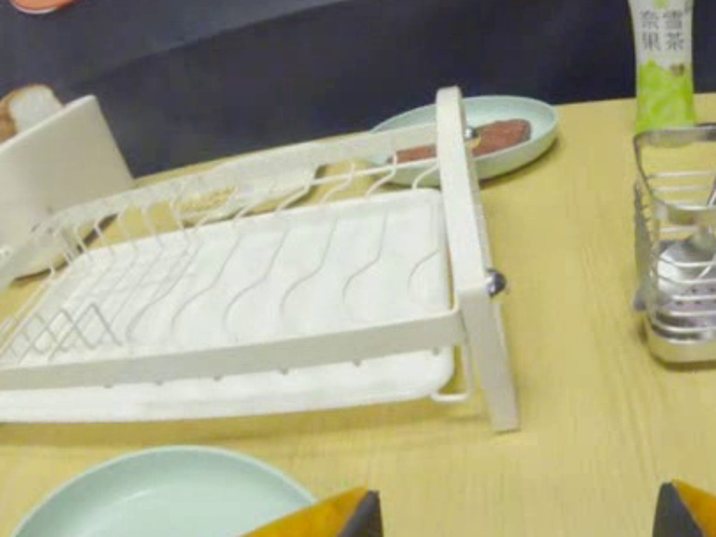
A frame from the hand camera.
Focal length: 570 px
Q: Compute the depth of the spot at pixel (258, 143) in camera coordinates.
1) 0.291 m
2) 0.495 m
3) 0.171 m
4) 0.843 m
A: 4)
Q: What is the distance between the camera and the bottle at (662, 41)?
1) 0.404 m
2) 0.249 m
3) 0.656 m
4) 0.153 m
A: 1)
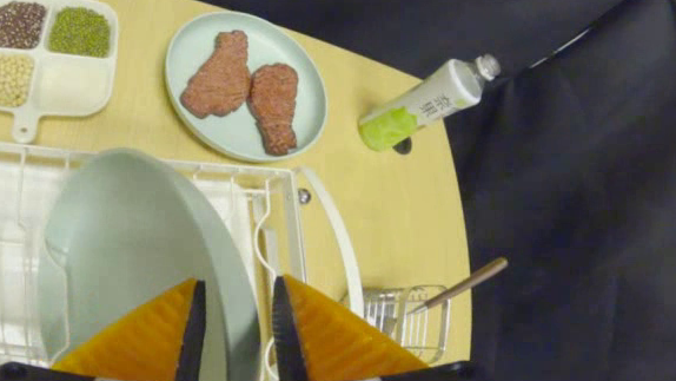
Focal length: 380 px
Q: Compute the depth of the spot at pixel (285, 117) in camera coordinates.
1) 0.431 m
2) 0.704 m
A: 1)
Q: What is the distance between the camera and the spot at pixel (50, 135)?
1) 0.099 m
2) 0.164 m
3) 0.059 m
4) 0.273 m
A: 4)
